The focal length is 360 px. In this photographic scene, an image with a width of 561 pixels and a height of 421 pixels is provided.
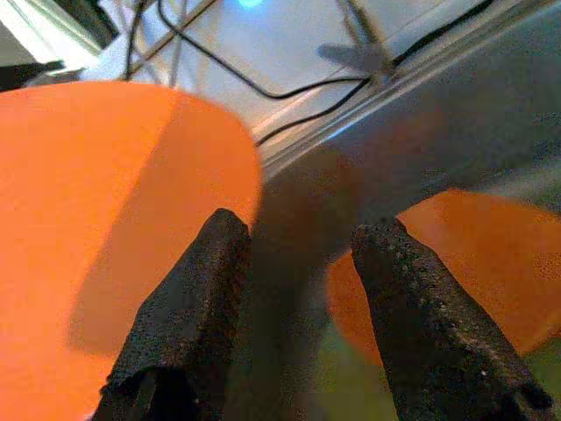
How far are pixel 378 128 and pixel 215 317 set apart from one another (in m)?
0.361

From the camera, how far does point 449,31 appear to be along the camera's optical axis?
405 millimetres

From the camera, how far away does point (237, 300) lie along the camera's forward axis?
81 mm

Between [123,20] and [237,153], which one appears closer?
[237,153]

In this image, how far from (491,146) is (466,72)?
0.280ft

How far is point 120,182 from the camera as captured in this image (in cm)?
21.1

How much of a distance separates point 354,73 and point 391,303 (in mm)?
409

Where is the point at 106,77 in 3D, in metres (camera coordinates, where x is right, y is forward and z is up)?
(-0.234, 0.468, 0.172)

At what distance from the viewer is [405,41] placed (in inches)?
16.81

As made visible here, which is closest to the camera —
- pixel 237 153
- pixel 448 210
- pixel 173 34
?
pixel 237 153

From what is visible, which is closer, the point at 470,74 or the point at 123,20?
the point at 470,74

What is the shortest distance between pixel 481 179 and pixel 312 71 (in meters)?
0.242

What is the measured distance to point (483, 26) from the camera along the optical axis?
1.178 feet

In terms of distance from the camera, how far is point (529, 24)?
1.055ft

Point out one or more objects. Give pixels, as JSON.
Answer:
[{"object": "dish", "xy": [465, 264]}]

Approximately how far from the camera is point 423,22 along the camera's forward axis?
418 mm

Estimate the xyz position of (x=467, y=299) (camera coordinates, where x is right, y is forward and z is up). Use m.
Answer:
(0.036, 0.066, -0.018)

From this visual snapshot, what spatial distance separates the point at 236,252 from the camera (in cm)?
8.5
